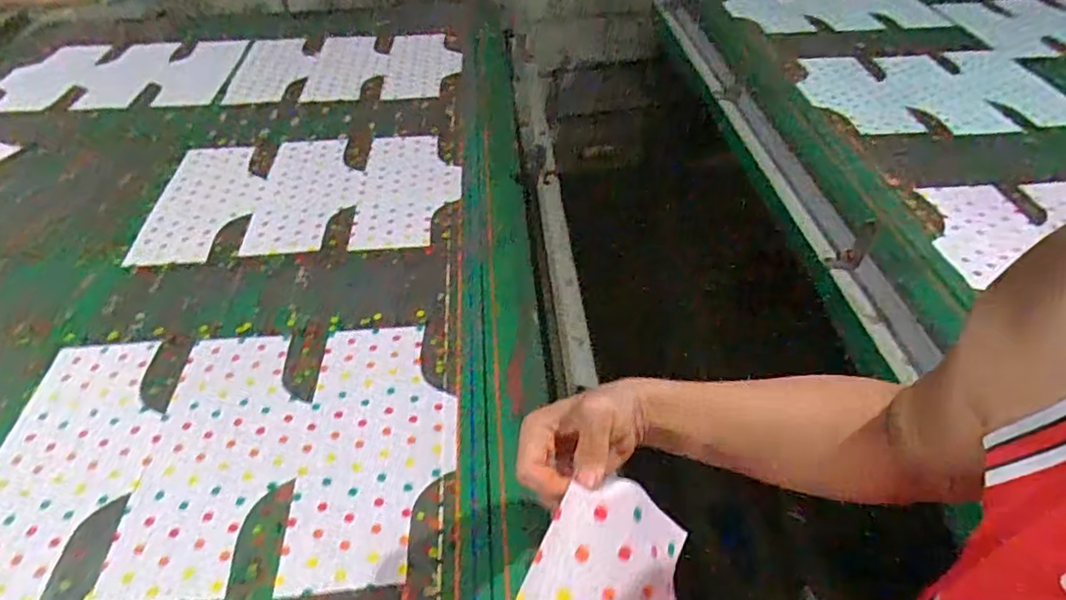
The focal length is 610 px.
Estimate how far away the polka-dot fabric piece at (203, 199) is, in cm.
101.3
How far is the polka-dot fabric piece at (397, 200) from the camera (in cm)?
103.0
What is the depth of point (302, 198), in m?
1.024
